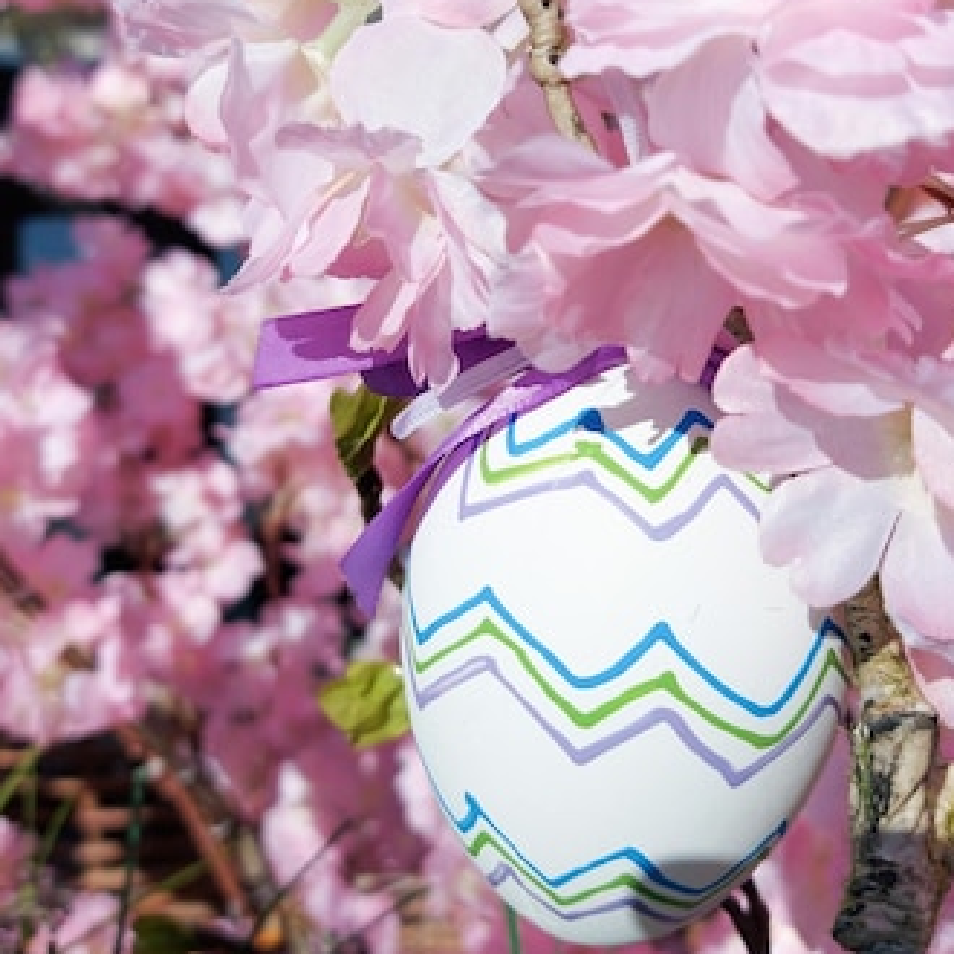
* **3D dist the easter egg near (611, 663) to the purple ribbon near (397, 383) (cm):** 4
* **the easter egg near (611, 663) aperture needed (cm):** 5
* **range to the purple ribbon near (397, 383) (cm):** 29
